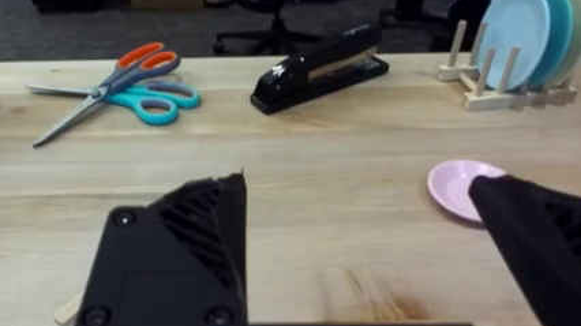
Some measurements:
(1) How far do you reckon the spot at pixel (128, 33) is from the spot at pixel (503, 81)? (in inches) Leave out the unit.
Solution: 99.0
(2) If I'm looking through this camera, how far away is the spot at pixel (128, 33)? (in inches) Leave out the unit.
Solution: 106.6
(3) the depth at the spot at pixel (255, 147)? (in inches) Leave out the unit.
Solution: 19.5
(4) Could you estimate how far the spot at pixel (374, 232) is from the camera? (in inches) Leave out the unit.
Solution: 16.2
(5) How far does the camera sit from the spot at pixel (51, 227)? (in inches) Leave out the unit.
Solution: 15.6
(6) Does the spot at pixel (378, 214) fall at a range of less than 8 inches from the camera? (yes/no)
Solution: no
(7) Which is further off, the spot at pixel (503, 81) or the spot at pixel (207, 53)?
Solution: spot at pixel (207, 53)
